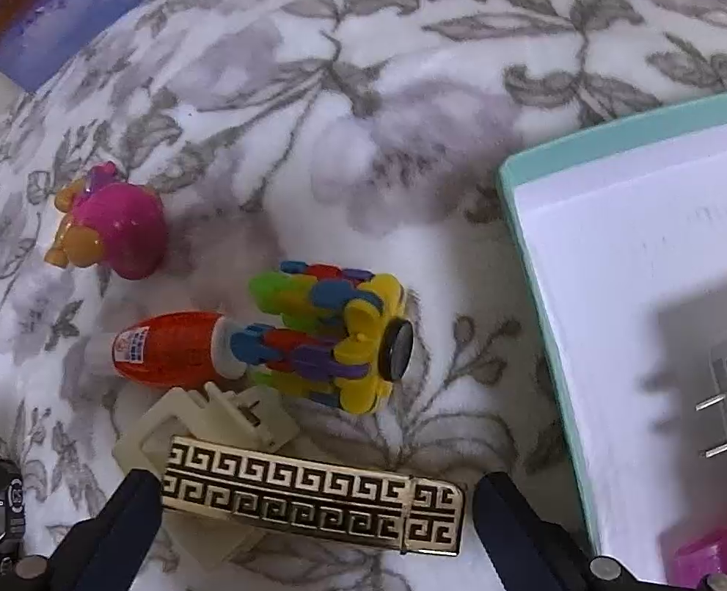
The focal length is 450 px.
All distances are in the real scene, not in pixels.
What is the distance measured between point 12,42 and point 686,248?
46.6cm

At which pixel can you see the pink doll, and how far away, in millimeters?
[119, 228], 152 millimeters

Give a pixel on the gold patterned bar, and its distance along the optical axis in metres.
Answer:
(317, 498), 0.103 metres

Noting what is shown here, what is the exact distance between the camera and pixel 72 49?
28.6cm

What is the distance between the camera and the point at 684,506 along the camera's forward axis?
0.303 ft

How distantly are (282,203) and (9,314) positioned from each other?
6.99 inches

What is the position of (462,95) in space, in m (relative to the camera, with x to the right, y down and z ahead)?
(0.037, -0.072, 0.150)

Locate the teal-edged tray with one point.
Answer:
(548,302)

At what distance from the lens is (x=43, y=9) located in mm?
243

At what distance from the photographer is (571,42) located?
0.14 meters

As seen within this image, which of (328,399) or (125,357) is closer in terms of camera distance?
(328,399)

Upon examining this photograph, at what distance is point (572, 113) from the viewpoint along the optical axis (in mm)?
136

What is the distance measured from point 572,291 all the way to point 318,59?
0.465 feet

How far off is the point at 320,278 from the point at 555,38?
0.13 m

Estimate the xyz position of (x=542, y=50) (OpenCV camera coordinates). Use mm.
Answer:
(69, -94, 143)

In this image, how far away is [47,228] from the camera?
0.22 m

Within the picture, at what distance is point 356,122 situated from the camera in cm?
16.0

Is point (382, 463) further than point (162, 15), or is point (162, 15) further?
point (162, 15)

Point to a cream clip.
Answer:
[210,428]

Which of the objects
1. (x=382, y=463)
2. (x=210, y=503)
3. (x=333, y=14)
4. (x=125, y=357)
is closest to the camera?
(x=210, y=503)

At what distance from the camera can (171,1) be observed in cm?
25.1
